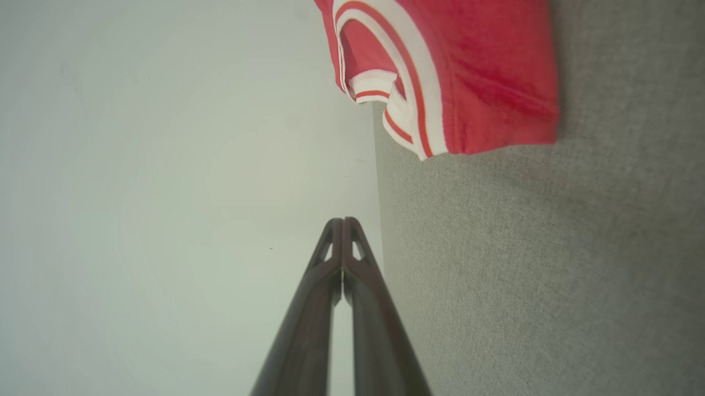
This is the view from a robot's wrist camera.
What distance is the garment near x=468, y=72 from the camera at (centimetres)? About 10.8 cm from the camera.
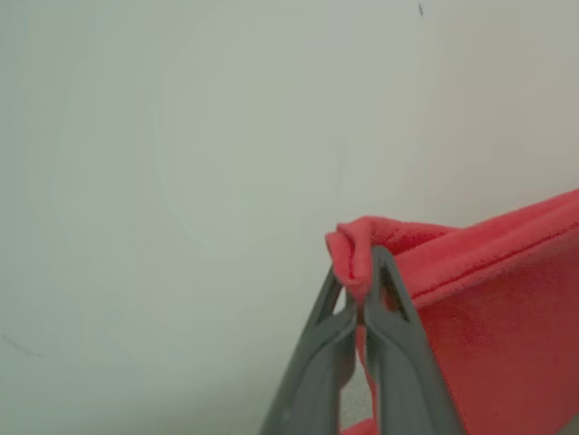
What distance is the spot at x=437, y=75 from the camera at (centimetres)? About 30.2 cm from the camera.
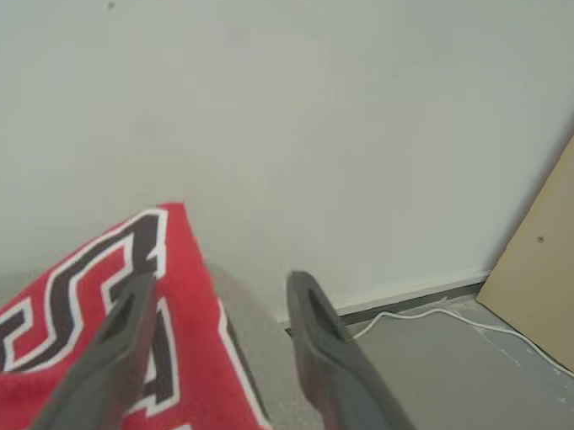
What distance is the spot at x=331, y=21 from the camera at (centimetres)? About 44.9 cm from the camera.
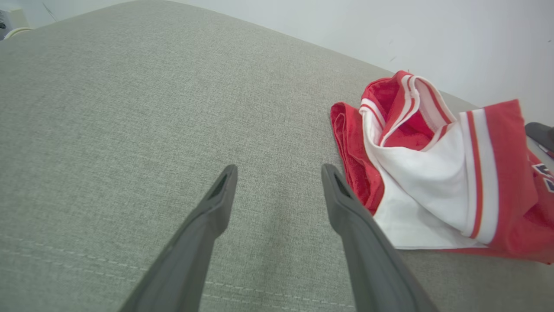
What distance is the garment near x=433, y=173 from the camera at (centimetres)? About 14.1 cm from the camera.
